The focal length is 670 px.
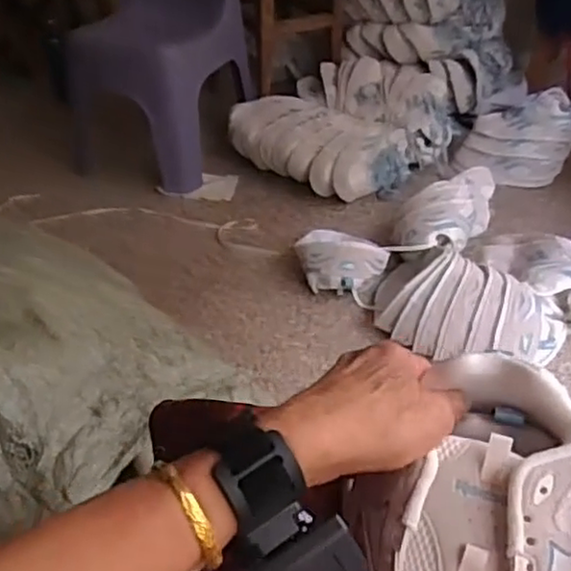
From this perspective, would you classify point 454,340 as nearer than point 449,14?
Yes

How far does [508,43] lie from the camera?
6.066 feet

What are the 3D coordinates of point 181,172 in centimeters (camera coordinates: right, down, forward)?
(-24.5, -26.3, 156.3)

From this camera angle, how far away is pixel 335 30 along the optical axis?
5.768 feet

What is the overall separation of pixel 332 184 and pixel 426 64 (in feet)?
1.643

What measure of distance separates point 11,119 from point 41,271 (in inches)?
49.31

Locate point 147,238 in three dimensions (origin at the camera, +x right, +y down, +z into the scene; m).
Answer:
(-0.292, -0.098, 1.402)

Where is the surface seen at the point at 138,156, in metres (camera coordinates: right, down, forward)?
(-0.352, -0.309, 1.597)

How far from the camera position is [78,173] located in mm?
1634

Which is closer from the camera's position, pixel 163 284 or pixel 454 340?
pixel 454 340

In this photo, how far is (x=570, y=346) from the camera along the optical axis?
1.132m

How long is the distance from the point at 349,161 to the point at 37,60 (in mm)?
1295

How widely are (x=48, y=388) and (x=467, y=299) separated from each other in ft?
2.119

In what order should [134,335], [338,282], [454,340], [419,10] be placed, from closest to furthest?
[134,335], [454,340], [338,282], [419,10]

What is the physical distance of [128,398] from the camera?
2.416 ft

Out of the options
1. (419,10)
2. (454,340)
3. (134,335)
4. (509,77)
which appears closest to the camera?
(134,335)

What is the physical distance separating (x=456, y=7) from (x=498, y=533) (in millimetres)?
1615

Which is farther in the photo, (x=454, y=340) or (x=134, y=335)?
(x=454, y=340)

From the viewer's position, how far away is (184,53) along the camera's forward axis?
1459 millimetres

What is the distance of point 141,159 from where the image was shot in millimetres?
1599

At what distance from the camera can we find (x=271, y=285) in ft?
4.206

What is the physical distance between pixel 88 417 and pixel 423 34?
53.56 inches

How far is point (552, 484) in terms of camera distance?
325 millimetres
